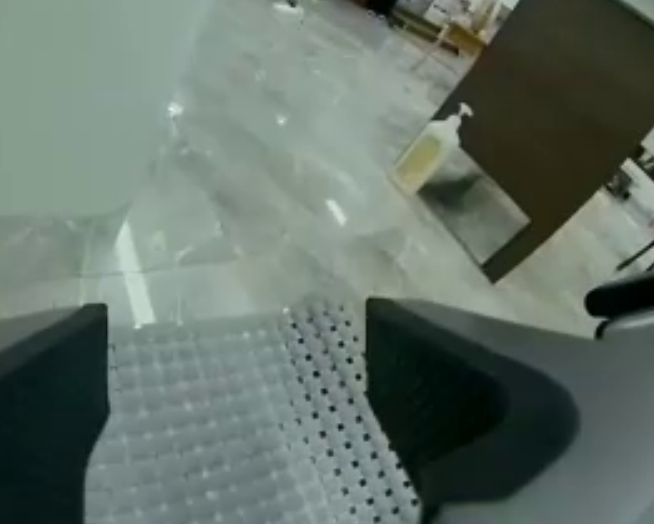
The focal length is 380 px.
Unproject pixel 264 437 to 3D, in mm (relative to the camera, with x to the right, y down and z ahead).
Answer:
(-73, 233, 510)

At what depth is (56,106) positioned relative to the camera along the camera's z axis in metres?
0.33

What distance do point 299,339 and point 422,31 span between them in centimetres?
468.9

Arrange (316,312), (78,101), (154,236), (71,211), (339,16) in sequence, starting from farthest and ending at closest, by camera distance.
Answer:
(339,16) → (316,312) → (154,236) → (71,211) → (78,101)

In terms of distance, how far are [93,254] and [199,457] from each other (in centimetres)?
30.7

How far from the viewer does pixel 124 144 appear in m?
0.43

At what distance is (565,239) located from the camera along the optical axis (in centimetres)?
180.6

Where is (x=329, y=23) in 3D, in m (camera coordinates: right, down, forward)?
(0.073, -1.524, 2.150)

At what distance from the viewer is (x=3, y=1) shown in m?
0.20

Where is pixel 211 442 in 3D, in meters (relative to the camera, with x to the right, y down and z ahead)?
(-0.130, 0.229, 0.466)

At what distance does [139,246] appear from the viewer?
0.55 m

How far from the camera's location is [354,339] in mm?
658

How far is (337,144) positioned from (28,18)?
941 mm

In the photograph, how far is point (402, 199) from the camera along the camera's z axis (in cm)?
110.7

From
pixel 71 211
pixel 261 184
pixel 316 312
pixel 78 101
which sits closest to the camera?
pixel 78 101

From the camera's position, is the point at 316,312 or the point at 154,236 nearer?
the point at 154,236

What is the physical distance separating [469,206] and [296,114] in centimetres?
69.7

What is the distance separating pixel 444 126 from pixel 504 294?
1.636 feet

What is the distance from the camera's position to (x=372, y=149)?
3.987ft

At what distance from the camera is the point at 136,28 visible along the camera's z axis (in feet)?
0.98

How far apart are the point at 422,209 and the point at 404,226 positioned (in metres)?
0.16

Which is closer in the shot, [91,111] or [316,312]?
[91,111]

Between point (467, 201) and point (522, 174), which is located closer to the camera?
point (522, 174)
